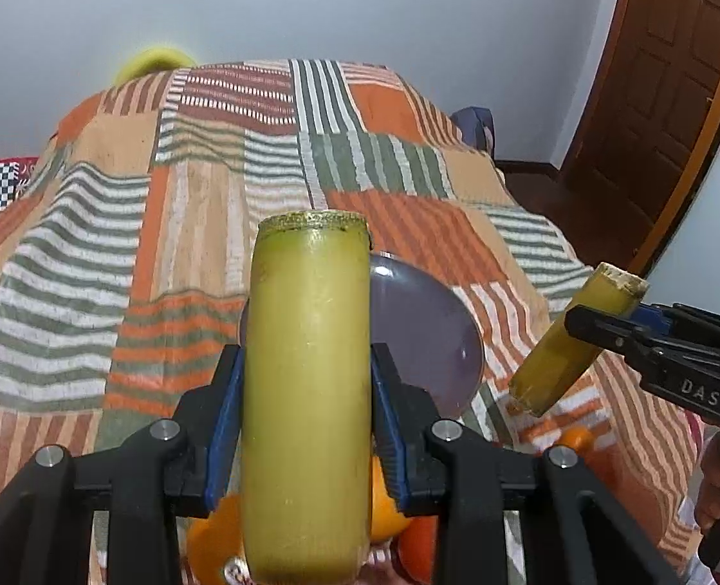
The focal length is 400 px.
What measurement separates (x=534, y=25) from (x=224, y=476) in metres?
2.028

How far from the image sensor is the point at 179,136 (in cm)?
41.8

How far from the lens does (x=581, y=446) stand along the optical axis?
0.252m

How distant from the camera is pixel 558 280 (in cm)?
43.2

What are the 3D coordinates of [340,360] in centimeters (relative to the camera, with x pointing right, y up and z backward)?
(-0.5, -1.7, -10.0)

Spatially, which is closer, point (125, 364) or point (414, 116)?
point (125, 364)

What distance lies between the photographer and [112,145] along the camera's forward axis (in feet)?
1.290

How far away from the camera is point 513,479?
0.072m

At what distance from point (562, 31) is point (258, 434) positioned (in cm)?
218.7

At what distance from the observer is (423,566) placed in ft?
0.554

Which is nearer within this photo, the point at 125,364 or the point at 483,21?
the point at 125,364

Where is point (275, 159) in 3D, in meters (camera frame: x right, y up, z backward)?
(-0.107, 0.170, -0.480)

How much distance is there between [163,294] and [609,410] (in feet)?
1.365

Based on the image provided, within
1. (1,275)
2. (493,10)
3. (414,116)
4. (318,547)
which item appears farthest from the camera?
(493,10)

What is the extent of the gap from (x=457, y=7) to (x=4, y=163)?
1.602m

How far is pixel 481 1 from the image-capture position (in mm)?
1254

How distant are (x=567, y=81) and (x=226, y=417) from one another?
233.3 cm

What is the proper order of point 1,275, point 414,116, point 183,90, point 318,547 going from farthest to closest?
point 414,116, point 183,90, point 1,275, point 318,547

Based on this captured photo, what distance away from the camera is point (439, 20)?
127.1 cm

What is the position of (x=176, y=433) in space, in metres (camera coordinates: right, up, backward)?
(-0.038, -0.031, -0.074)

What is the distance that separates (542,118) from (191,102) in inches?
78.08

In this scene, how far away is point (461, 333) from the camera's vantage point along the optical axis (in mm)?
327

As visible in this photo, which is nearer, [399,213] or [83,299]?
[83,299]
